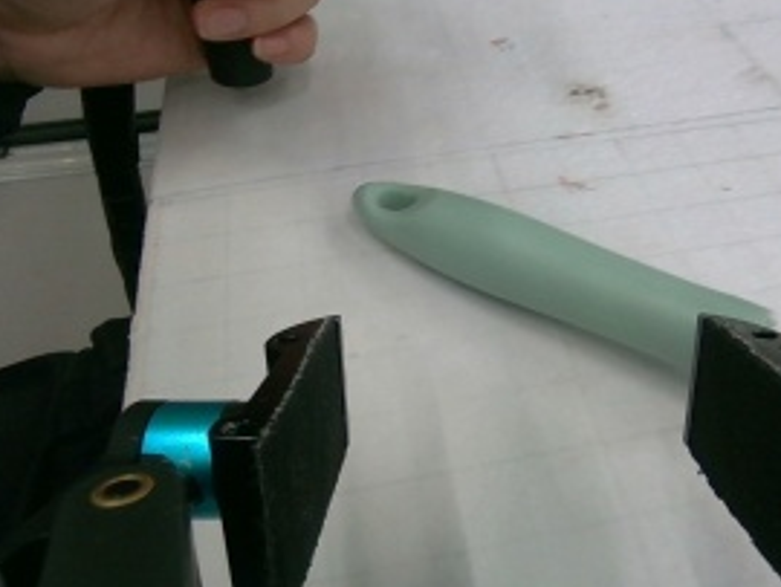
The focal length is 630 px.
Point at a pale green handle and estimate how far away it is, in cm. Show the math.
Location: (525, 261)
Opposite edges: (542, 313), (571, 237)
Apparent size = sqrt((571 - 542)^2 + (313 - 237)^2) = 81 px
Physical size: about 2.3 cm
Distance from the camera = focal length * physical size / apparent size = 630 * 2.3 / 81 = 17.9 cm
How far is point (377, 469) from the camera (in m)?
0.157
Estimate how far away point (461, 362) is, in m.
0.176
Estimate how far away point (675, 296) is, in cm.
16.5
